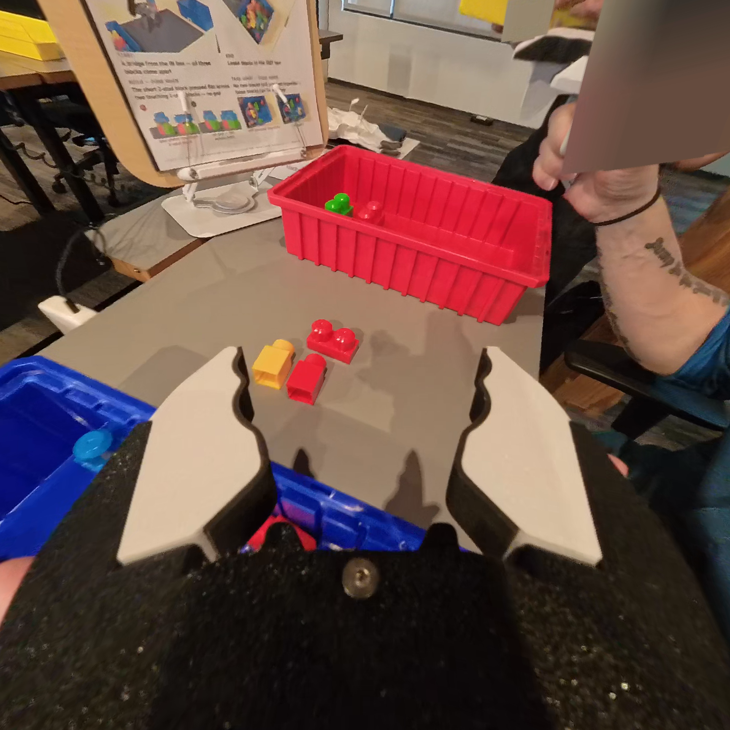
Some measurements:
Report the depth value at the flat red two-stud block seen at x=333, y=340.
~401 millimeters.
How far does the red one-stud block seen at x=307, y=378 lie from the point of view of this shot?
~348 millimeters.
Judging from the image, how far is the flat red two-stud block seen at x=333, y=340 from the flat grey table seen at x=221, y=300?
~190 millimeters.
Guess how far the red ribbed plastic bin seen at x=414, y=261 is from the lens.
~450 millimeters.
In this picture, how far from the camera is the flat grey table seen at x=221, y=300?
~454 millimeters.
